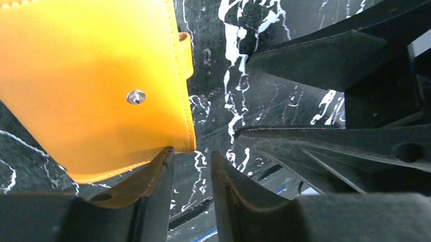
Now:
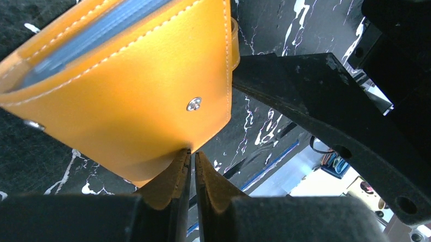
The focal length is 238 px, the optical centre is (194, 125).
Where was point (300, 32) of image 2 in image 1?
[244, 78]
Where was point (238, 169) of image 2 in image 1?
[204, 208]
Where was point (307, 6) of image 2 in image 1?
[244, 55]
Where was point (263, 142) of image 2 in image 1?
hidden
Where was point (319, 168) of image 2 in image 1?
hidden
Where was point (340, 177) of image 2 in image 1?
hidden
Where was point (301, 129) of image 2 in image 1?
[285, 175]
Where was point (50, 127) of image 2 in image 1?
moved
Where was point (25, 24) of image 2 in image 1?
out of view
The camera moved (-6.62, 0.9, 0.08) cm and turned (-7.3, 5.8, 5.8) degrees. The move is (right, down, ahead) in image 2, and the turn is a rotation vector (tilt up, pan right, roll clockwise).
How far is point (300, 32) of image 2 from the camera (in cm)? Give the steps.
In image 1: (244, 78)
Lens distortion: small
Corrected for the turn = (244, 78) rotated by (7.3, -5.8, -5.8) degrees = (214, 43)
Shift in x = 214 - 300 = -86 px
Pixels from centre = 214 - 194 = 20 px
Depth = (focal length * move right - pixels from centre * move ahead) / shift = (238 * (-6.62) - 20 * 0.08) / (-86) = (-1575.56 - 1.6) / (-86) = -1577.16 / (-86) = 18.3 cm
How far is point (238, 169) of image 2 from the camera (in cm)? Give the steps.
In image 1: (204, 208)
Lens distortion: small
Corrected for the turn = (204, 208) rotated by (7.3, -5.8, -5.8) degrees = (187, 175)
Shift in x = 187 - 238 = -51 px
Pixels from centre = 187 - 194 = -7 px
Depth = (focal length * move right - pixels from centre * move ahead) / shift = (238 * (-6.62) - (-7) * 0.08) / (-51) = (-1575.56 - (-0.56)) / (-51) = -1575 / (-51) = 30.9 cm
